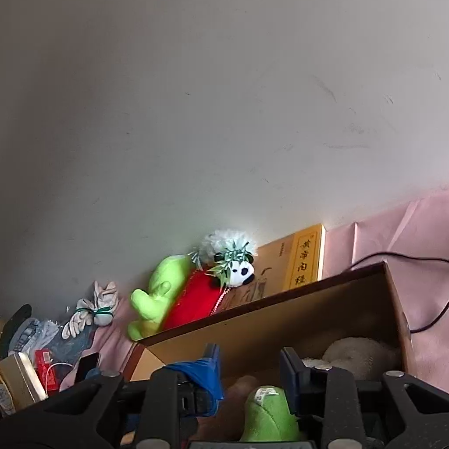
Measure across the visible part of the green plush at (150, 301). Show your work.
True size: about 19.4 cm
Endpoints: (130, 337), (177, 255)
Size in pixels = sqrt((177 - 130)^2 + (337 - 255)^2) = 95 px
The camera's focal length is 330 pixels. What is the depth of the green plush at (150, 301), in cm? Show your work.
Distance from the camera = focal length * true size / size in pixels = 330 * 19.4 / 95 = 67.4 cm
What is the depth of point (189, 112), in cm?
47.3
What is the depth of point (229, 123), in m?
0.474
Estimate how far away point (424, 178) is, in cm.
45.0
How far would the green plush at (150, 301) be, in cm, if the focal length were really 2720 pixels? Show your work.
Distance from the camera = focal length * true size / size in pixels = 2720 * 19.4 / 95 = 555.5 cm
